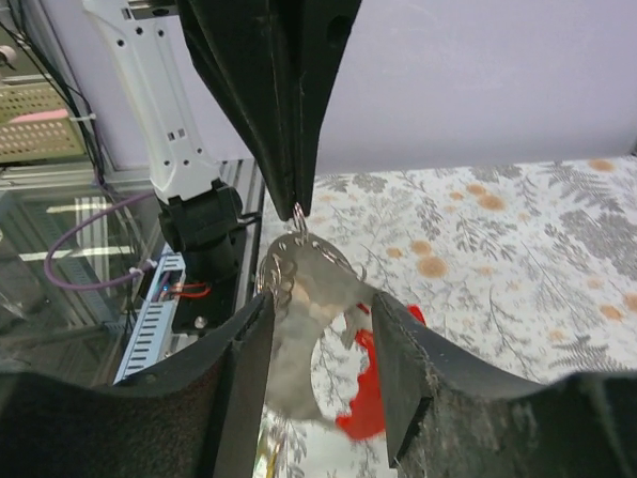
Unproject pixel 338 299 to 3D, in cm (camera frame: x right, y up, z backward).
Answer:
(0.9, -2.7, -18.5)

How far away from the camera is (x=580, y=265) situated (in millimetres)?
534

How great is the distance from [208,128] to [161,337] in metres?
0.411

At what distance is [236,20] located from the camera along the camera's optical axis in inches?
4.24

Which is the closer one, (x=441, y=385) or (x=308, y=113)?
(x=441, y=385)

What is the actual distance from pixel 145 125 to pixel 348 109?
426mm

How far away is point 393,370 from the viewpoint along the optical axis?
0.102m

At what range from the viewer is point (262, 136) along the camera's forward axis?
140 mm

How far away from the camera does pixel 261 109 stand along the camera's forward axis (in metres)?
0.132

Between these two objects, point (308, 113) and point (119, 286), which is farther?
point (119, 286)

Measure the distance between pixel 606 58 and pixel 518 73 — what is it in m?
0.143

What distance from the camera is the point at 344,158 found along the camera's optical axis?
2.622ft

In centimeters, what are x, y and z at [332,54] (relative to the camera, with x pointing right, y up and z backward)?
(0.4, 5.5, -12.5)

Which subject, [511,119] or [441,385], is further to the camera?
[511,119]

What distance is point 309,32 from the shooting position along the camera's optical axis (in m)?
0.116

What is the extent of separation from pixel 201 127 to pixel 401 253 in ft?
1.410

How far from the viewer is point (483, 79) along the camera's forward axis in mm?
706

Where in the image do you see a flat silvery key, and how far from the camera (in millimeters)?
(301, 308), 189 millimeters

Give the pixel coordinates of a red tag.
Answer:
[369, 399]
